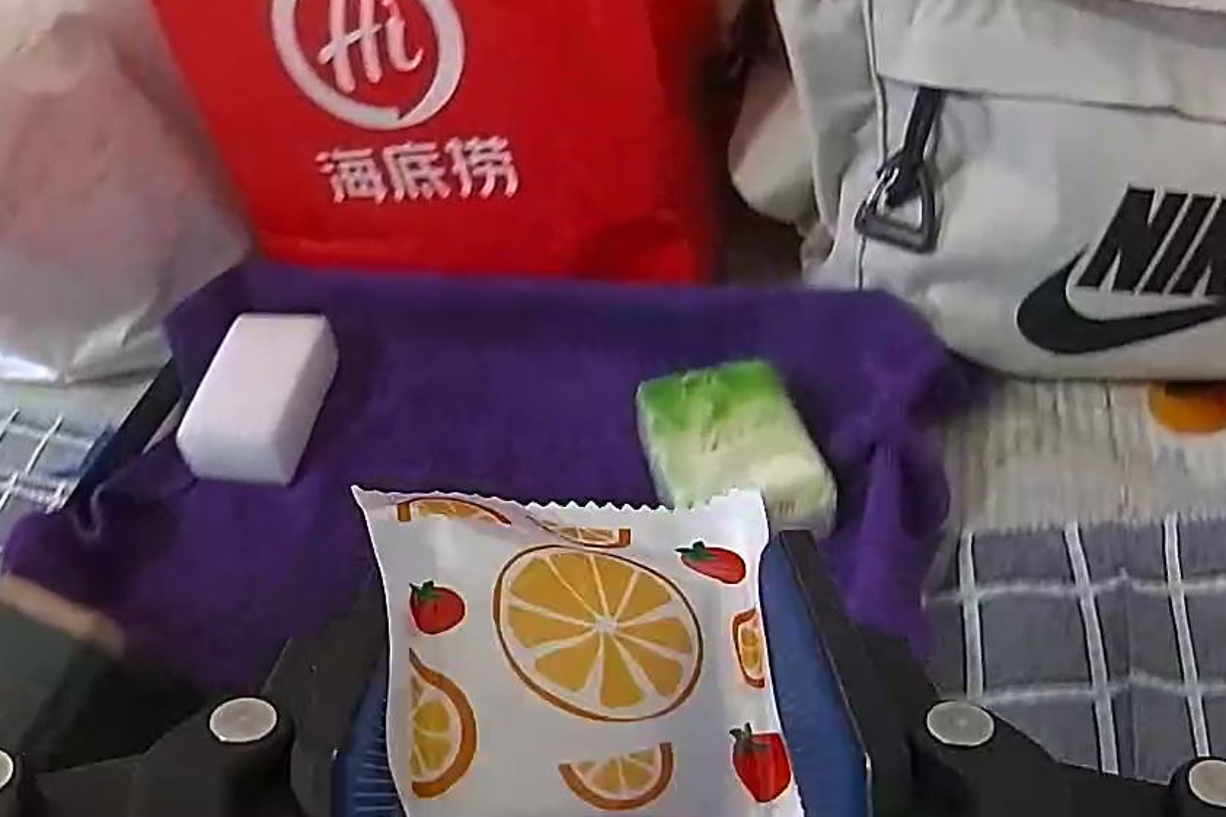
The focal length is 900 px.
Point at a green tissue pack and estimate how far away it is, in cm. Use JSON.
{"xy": [725, 425], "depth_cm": 31.5}
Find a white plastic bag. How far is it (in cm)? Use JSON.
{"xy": [45, 208], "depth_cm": 37.4}
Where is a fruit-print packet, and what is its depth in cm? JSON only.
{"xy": [580, 669], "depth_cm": 9.8}
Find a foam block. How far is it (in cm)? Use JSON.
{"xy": [256, 407], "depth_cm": 36.6}
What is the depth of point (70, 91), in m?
0.38
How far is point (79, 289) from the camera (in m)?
0.40
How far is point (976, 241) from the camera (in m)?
0.31
